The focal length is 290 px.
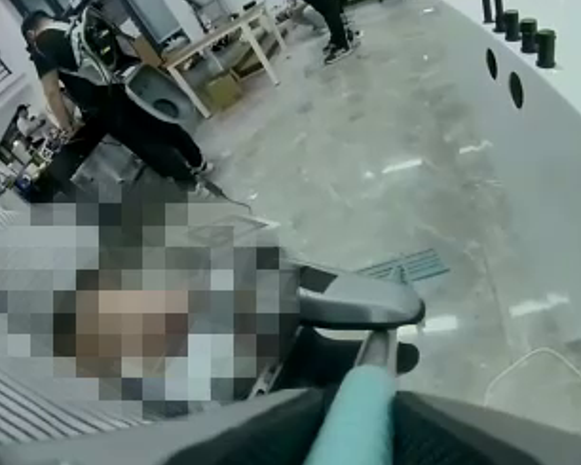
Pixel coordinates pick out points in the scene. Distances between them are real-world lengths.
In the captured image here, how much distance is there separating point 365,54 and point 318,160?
62.12 inches

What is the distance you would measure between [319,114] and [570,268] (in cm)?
184.9

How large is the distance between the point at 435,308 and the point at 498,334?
217 mm

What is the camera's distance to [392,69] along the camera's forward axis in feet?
6.541

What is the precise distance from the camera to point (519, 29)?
0.542 meters

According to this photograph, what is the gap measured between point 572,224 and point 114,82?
202.7 centimetres

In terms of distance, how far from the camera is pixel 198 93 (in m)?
3.499

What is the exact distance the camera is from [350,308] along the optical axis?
0.163 m

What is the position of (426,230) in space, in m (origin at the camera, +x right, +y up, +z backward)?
(0.514, 0.012, -1.011)

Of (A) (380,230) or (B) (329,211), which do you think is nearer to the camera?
(A) (380,230)

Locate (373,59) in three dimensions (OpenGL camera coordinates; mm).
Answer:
(661, 1539, -2263)

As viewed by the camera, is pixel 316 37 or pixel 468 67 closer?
pixel 468 67

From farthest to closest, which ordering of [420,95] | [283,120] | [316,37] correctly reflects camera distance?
1. [316,37]
2. [283,120]
3. [420,95]

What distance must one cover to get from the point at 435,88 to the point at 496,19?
3.406 feet

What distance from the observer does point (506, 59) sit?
608 mm

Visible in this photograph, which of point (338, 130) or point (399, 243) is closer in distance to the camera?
point (399, 243)

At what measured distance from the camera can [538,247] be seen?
670 mm

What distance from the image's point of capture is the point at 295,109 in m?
2.274

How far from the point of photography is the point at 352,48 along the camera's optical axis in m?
2.699

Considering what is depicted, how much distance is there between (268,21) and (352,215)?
129.67 inches

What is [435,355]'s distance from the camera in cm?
73.7

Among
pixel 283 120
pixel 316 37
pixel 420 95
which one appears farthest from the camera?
pixel 316 37

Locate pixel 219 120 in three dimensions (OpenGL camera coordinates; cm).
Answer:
(-76.6, 116.2, -298.0)
